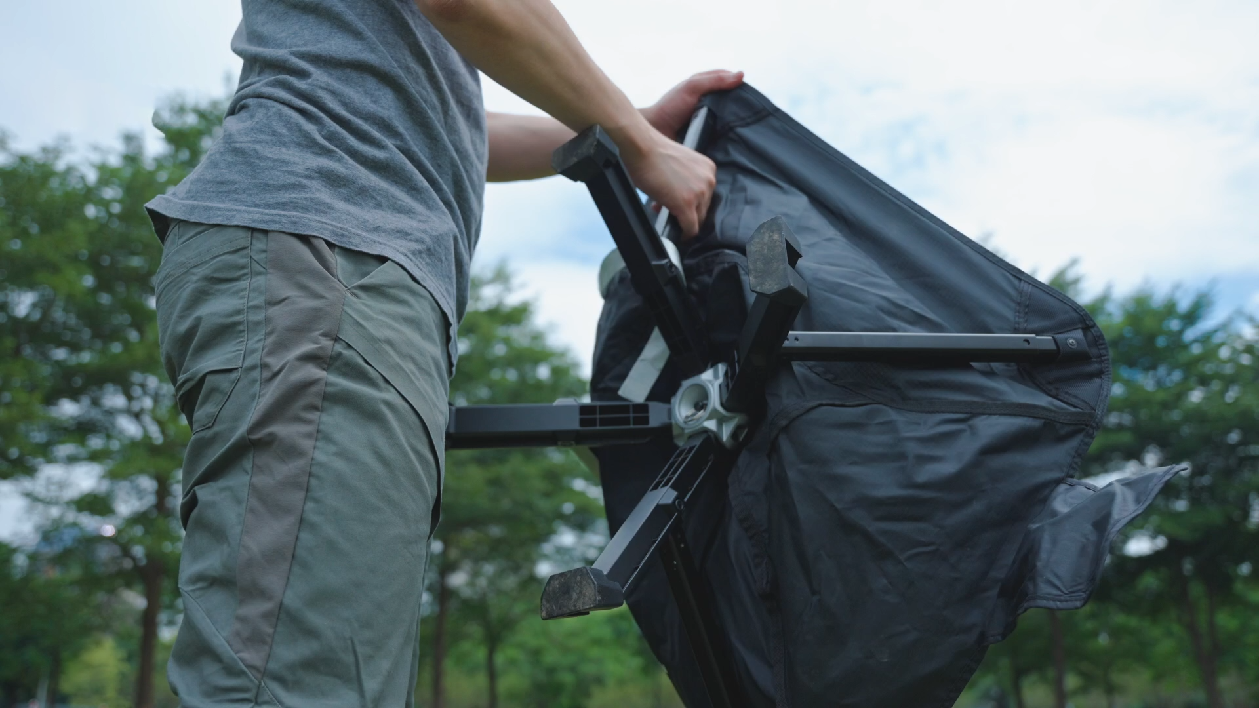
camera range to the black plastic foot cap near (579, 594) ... 43.4 inches.
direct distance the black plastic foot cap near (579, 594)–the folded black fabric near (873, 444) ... 14.1 inches.
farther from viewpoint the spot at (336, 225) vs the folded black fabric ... The folded black fabric.
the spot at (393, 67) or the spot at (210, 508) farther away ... The spot at (393, 67).
